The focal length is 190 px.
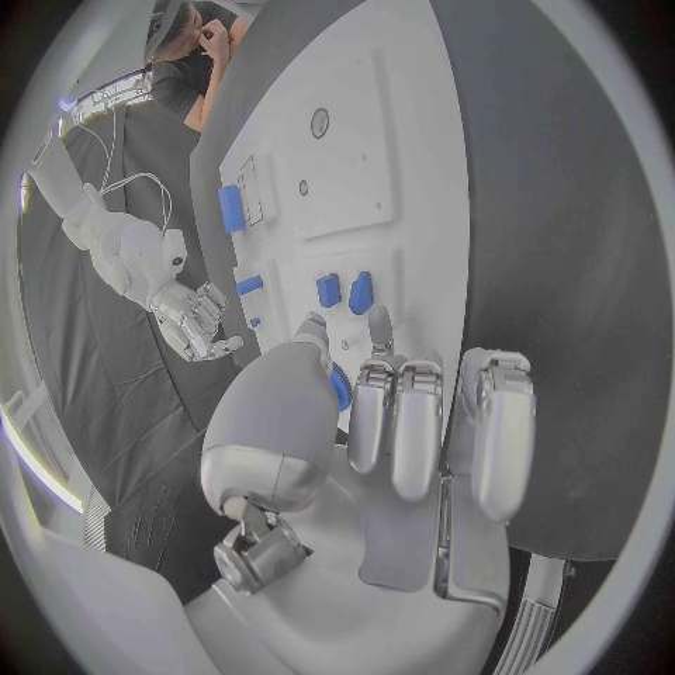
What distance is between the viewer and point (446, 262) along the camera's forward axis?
4.52 inches

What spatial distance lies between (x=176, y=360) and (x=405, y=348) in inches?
45.17

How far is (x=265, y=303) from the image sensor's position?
274 millimetres

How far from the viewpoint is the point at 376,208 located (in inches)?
4.95

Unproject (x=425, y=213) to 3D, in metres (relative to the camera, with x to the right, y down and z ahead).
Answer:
(0.059, -0.069, 0.112)

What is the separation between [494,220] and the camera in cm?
8.7

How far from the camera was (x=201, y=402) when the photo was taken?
0.904 m

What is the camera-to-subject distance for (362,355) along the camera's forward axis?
19.7cm

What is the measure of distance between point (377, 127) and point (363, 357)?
0.545ft

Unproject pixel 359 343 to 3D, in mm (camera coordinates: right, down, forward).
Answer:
(20, 5, 193)

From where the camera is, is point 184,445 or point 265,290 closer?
point 265,290

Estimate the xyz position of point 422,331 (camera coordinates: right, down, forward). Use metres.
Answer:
(0.067, -0.005, 0.144)

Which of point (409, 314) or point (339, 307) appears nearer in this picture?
point (409, 314)

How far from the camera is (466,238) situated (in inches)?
3.97

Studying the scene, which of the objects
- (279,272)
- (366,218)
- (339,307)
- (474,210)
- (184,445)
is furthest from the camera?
(184,445)

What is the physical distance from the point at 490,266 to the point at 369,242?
9.3cm

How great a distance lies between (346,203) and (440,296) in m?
0.094

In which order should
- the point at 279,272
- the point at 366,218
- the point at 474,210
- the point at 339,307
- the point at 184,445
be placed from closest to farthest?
the point at 474,210 < the point at 366,218 < the point at 339,307 < the point at 279,272 < the point at 184,445

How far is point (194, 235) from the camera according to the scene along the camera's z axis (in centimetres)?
79.9

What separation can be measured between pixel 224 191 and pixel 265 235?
10.4 centimetres

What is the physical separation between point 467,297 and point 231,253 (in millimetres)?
441

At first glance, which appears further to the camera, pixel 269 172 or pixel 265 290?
pixel 265 290

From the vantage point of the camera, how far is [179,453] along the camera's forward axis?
0.760 meters
